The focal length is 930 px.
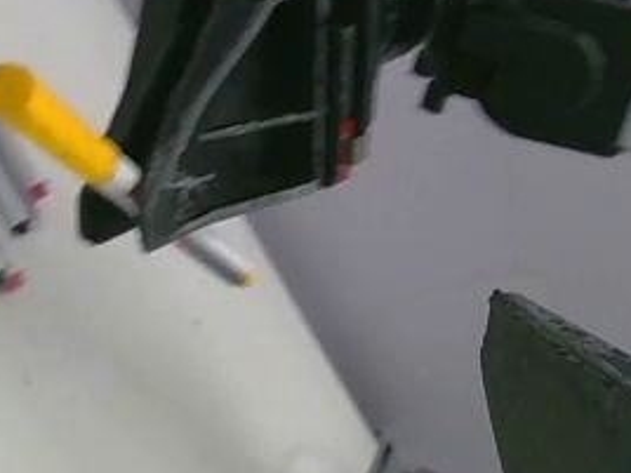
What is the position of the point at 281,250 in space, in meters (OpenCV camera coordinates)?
(-0.031, 0.012, 0.816)

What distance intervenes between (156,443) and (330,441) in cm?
24.3

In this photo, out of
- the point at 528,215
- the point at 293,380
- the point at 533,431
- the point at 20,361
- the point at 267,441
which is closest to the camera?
the point at 533,431

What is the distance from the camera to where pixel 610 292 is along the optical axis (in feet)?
2.520

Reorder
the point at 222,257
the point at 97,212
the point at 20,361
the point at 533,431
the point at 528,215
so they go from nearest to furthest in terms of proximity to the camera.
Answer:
the point at 533,431, the point at 97,212, the point at 222,257, the point at 20,361, the point at 528,215

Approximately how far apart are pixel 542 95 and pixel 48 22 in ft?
1.250

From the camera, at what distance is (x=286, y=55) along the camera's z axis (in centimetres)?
27.5

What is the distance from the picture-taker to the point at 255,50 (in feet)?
0.888

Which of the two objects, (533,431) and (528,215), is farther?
(528,215)

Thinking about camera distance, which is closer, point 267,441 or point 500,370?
point 500,370

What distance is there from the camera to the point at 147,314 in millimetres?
521

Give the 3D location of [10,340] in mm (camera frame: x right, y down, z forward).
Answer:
(-133, 45, 392)

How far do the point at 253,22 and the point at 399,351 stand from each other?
58.8cm

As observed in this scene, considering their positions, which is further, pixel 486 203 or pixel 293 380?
pixel 486 203

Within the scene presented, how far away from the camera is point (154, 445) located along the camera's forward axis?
457 millimetres

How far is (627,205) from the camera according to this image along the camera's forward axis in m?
0.756

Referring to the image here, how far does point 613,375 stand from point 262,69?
0.182 m

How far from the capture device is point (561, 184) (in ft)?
2.505

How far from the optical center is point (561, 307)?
777 mm

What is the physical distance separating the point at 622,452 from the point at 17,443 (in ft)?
1.006

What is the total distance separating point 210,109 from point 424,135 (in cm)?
54.8

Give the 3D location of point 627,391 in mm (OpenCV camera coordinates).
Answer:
(33, 17, 104)

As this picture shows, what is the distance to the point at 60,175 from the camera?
511 mm
